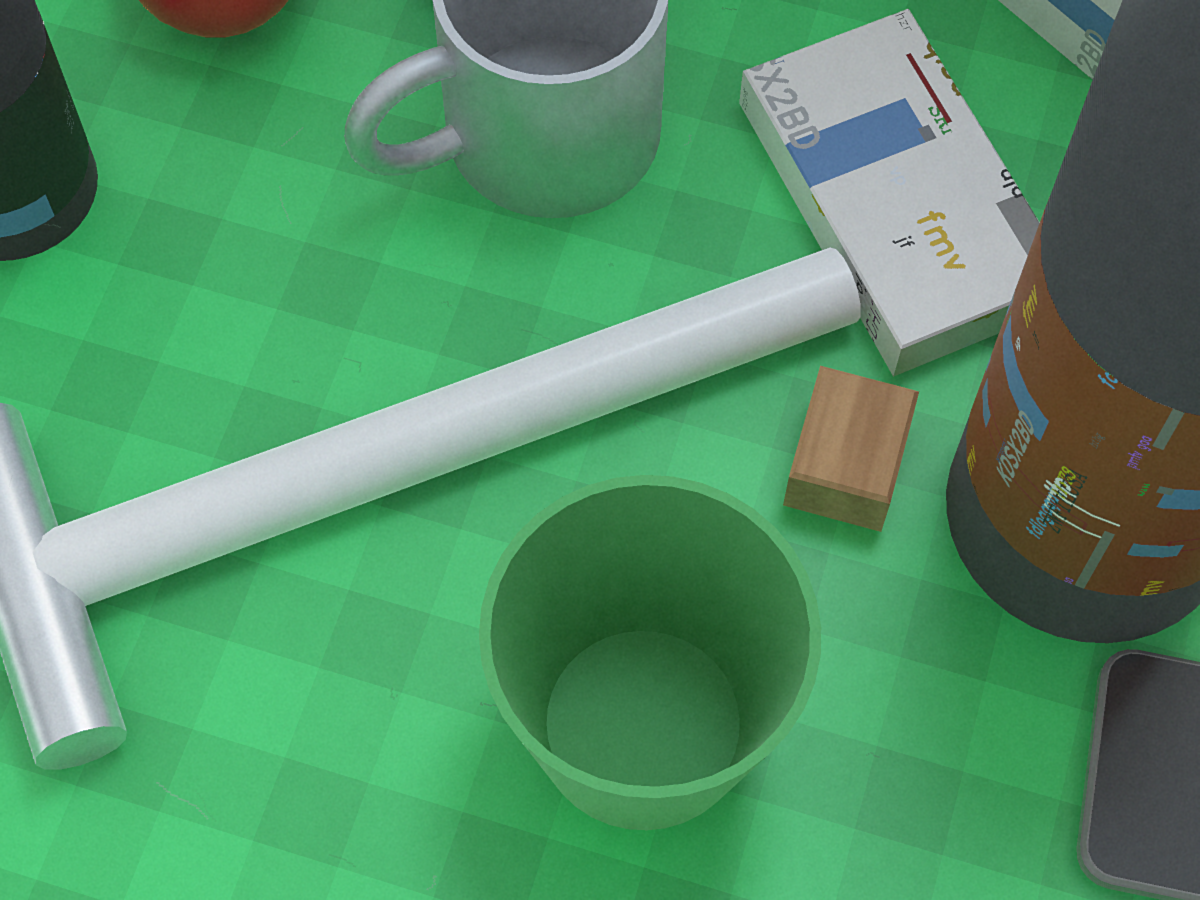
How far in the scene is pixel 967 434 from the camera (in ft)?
2.10

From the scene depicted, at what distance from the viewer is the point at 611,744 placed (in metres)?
0.64

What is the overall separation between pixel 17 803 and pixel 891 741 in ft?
0.84

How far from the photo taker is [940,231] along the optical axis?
27.30 inches

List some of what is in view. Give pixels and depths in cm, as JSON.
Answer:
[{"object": "block", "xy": [850, 448], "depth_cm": 65.7}, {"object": "hammer", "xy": [345, 478], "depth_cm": 65.4}]

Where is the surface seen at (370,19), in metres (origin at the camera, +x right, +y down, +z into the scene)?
(-0.078, -0.147, 0.751)

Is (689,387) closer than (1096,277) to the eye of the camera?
No

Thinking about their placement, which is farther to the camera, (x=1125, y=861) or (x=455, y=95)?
(x=455, y=95)

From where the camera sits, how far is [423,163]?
702 mm

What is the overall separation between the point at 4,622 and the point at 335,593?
0.10m

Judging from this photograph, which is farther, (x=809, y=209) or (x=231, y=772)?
(x=809, y=209)

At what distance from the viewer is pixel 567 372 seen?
666 mm

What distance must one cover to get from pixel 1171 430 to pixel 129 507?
30.3cm

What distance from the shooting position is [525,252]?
0.71 metres

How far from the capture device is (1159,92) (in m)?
0.45

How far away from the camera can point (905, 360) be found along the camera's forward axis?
27.02 inches

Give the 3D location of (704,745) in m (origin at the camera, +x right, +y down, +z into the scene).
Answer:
(0.030, 0.086, 0.640)

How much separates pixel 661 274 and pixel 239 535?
16.2cm
